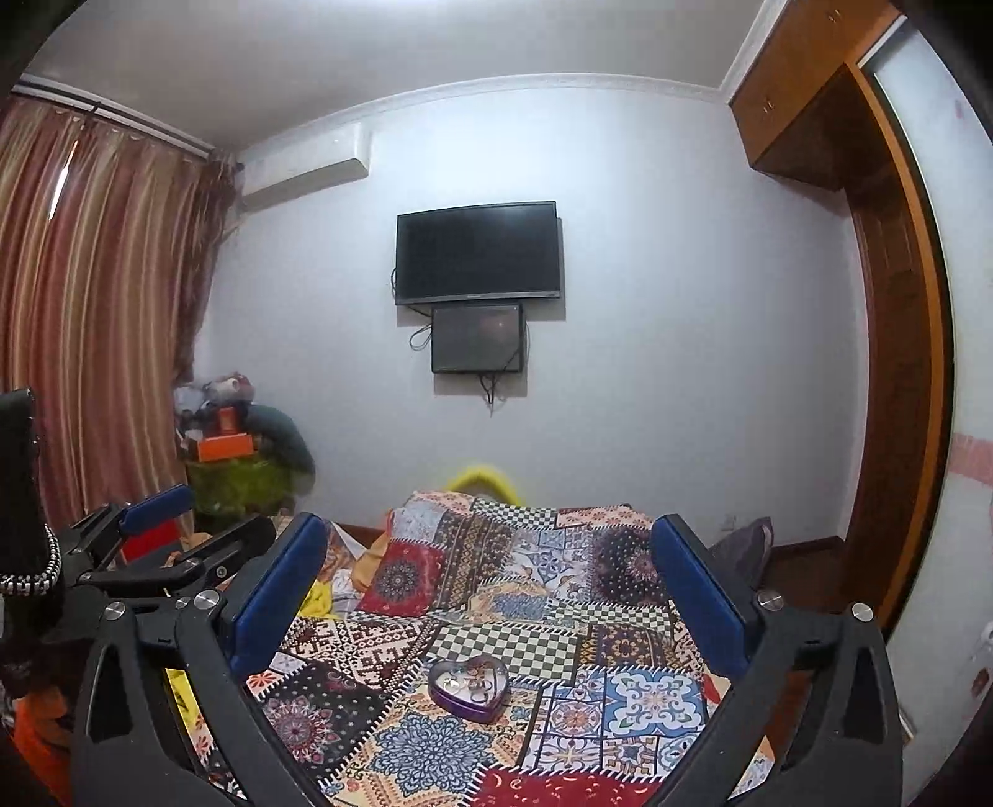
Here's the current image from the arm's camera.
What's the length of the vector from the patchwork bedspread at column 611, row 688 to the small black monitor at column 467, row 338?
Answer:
~1.392 m.
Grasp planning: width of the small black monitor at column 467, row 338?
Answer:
~0.390 m.
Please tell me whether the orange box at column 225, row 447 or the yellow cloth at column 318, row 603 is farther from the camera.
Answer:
The orange box.
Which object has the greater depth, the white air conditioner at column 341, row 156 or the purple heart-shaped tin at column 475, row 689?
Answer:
The white air conditioner.
